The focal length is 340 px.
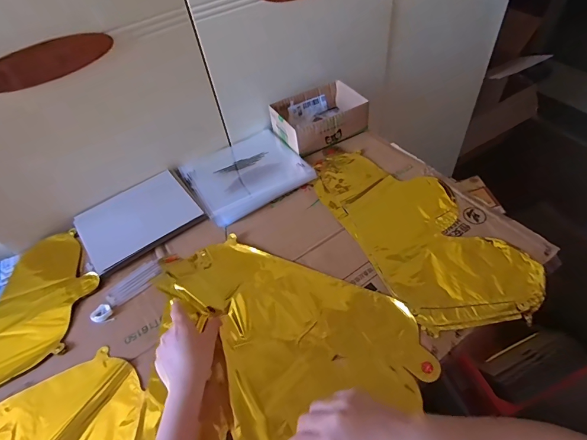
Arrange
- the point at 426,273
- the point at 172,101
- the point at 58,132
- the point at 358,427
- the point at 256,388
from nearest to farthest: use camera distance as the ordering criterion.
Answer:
the point at 358,427 < the point at 256,388 < the point at 426,273 < the point at 58,132 < the point at 172,101

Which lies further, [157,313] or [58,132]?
[58,132]

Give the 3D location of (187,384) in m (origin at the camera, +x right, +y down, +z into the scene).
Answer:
(-0.125, 0.194, 0.412)

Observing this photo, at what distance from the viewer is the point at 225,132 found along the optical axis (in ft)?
2.54

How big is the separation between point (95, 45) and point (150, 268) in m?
0.36

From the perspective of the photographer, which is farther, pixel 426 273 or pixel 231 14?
pixel 231 14

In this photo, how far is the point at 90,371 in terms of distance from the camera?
0.49 m

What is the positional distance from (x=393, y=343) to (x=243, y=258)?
0.883ft

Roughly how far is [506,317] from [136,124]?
2.358ft

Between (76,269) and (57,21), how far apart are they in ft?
1.32

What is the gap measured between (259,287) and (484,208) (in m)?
0.42

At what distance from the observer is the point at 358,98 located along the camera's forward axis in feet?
2.55

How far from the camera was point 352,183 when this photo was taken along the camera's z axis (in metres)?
0.68

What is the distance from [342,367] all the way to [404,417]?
0.432 feet

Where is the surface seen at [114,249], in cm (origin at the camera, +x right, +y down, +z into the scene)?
(-30.6, 5.2, 60.3)

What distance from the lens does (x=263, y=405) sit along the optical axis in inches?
17.07

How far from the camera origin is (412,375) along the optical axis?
44.4cm

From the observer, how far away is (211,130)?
2.477 ft

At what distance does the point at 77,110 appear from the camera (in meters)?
0.62

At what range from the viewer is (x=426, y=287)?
20.35 inches

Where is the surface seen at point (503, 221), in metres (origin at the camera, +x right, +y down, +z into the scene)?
(0.366, 0.003, 0.586)

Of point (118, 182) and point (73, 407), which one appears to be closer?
point (73, 407)

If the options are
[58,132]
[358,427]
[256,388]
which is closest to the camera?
[358,427]
